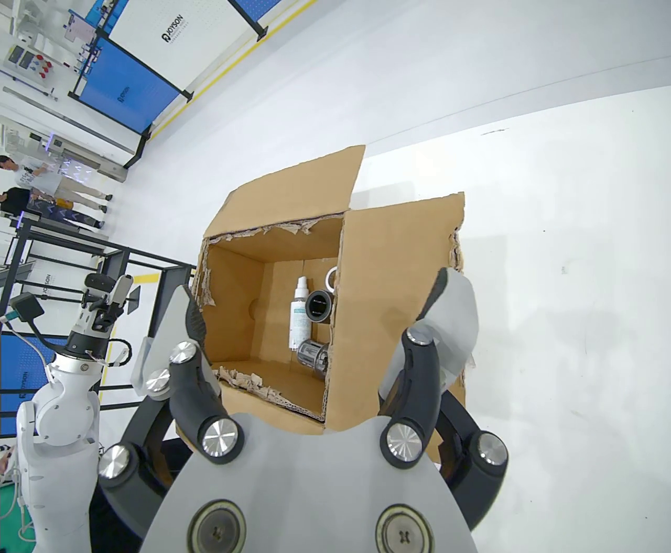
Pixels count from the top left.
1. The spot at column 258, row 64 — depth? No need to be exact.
That's 231 cm.
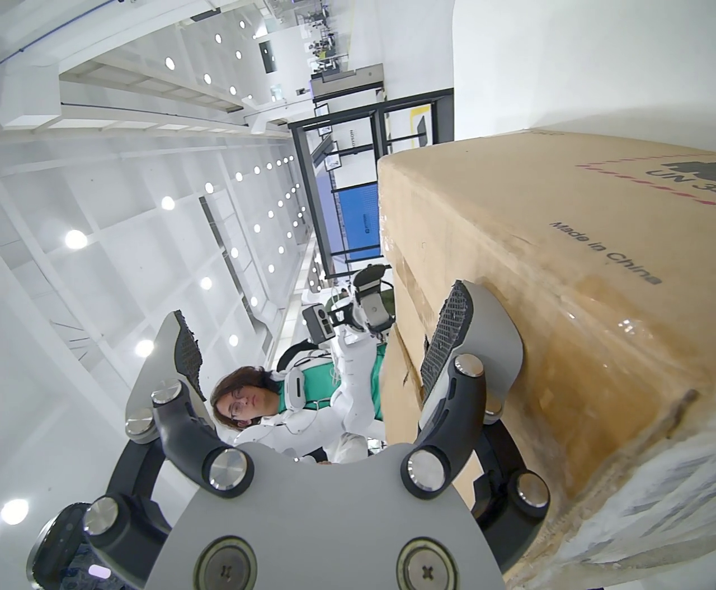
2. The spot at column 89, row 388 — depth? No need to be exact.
That's 230 cm.
